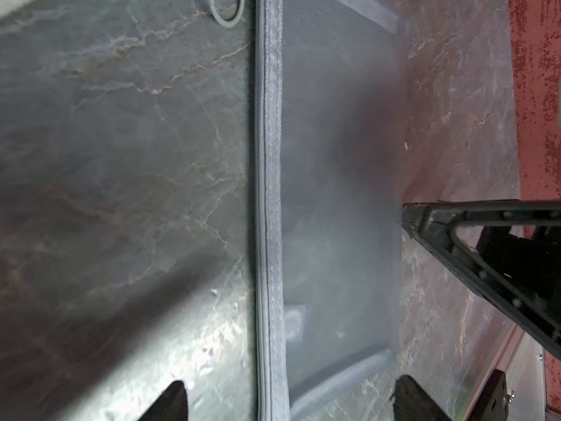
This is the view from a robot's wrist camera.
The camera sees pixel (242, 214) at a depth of 139 mm.
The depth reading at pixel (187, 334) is 123 mm.
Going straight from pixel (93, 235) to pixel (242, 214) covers 59 mm.
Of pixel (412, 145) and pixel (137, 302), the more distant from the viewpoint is pixel (412, 145).
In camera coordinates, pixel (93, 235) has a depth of 104 mm.
